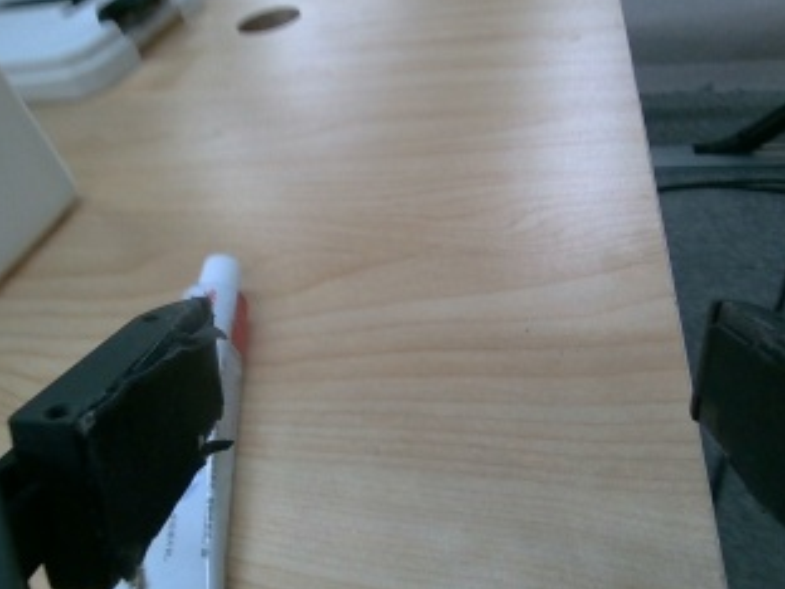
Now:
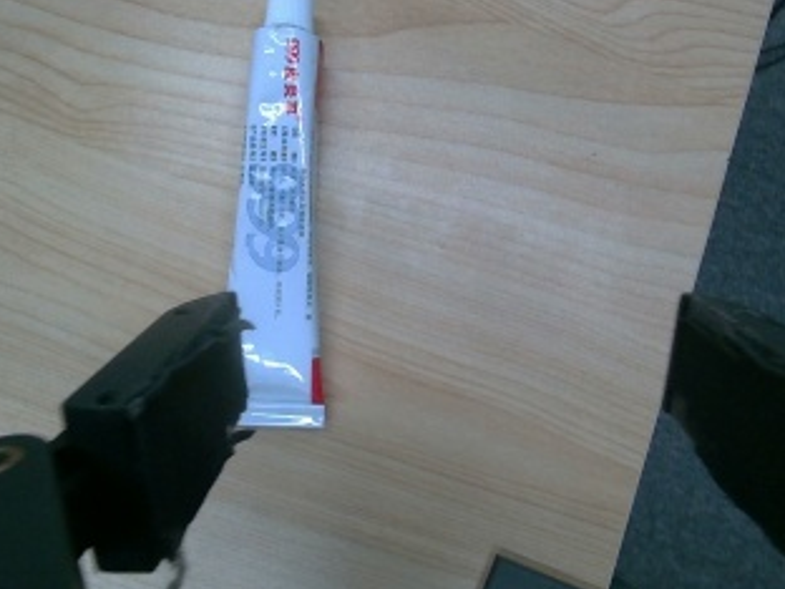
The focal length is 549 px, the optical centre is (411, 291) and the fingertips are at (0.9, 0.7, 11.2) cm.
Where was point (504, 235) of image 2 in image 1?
[446, 428]
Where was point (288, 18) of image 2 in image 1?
[213, 280]
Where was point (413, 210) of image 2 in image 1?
[341, 424]
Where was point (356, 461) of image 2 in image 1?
out of view
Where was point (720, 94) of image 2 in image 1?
[638, 255]
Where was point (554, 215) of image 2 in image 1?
[500, 395]
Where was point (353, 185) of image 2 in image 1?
[278, 412]
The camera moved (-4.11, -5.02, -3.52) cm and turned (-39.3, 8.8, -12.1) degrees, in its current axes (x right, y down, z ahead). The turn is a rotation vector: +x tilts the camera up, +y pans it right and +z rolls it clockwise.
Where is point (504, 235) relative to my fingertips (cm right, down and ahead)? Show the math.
Same point in image 1: (446, 428)
Lens distortion: small
With the camera's turn undone = (446, 428) rotated by (39.3, -8.8, 12.1) degrees = (370, 29)
Parallax in y = 29 - 235 = -206 px
Pixels from centre = 29 - 291 = -262 px
Depth = (focal length · move down - pixels from centre · move ahead) / parallax = (549 · (-5.02) - (-262) · (-3.52)) / (-206) = (-2755.98 - 922.24) / (-206) = -3678.22 / (-206) = 17.9 cm
Right of the camera = (x - centre x) · depth / focal length = (504 - 411) · 17.9 / 549 = 3.0 cm
Down from the camera = (y - centre y) · depth / focal length = (235 - 291) · 17.9 / 549 = -1.8 cm
From the fingertips = (right, down, depth) - fingertips = (3.0, -1.8, 17.9) - (0.9, 0.7, 11.2) = (2.1, -2.5, 6.7) cm
Between the fingers? no
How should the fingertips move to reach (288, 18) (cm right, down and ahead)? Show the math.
Same point in image 1: (213, 280)
Lens distortion: small
With the camera's turn undone = (213, 280) rotated by (39.3, -8.8, 12.1) degrees = (74, -284)
Parallax in y = -284 - 18 = -302 px
Pixels from centre = -284 - 291 = -575 px
Depth = (focal length · move down - pixels from centre · move ahead) / parallax = (549 · (-5.02) - (-575) · (-3.52)) / (-302) = (-2755.98 - 2024) / (-302) = -4779.98 / (-302) = 15.8 cm
Right of the camera = (x - centre x) · depth / focal length = (288 - 411) · 15.8 / 549 = -3.5 cm
Down from the camera = (y - centre y) · depth / focal length = (18 - 291) · 15.8 / 549 = -7.9 cm
From the fingertips = (right, down, depth) - fingertips = (-3.5, -7.9, 15.8) - (0.9, 0.7, 11.2) = (-4.4, -8.6, 4.6) cm
Between the fingers? no
